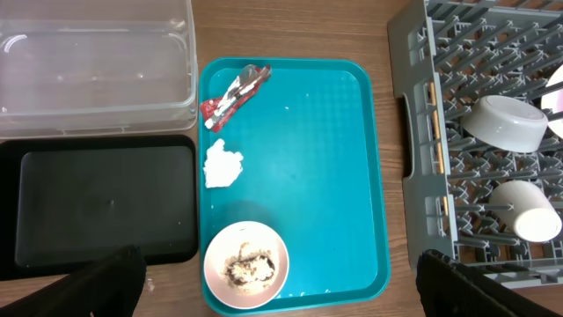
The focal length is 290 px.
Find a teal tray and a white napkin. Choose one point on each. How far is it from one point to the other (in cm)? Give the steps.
Teal tray: pixel (325, 176), depth: about 49.3 cm
White napkin: pixel (223, 165), depth: about 44.1 cm
Offset across the image: about 16.8 cm
Depth offset = 49.3 - 44.1 = 5.2 cm
Total distance = sqrt(offset across the image^2 + depth offset^2) = sqrt(16.8^2 + 5.2^2) = 17.6 cm
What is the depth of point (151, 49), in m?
0.476
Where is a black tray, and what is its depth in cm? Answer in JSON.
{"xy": [97, 202], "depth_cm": 42.8}
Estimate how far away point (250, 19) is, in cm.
51.9
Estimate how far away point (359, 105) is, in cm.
52.3
